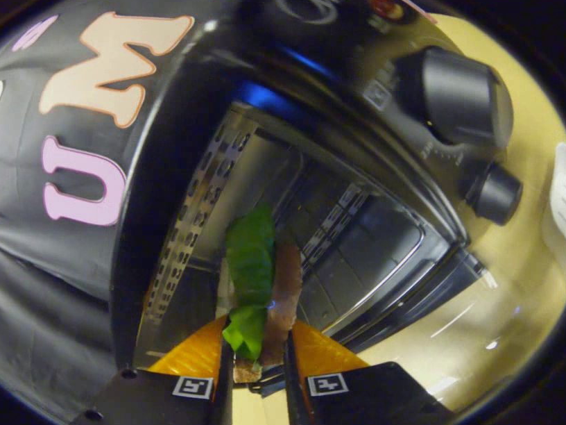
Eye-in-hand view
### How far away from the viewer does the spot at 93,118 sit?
14.0 inches

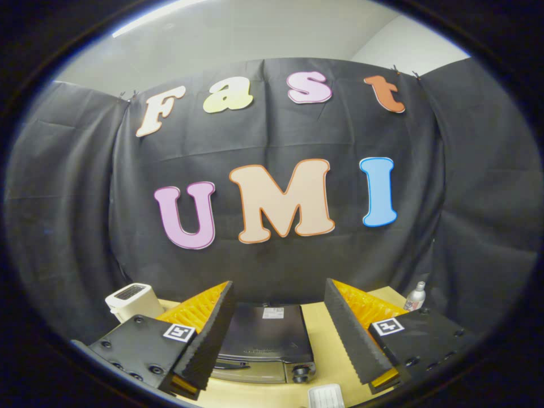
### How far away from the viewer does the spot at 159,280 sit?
28.4 inches

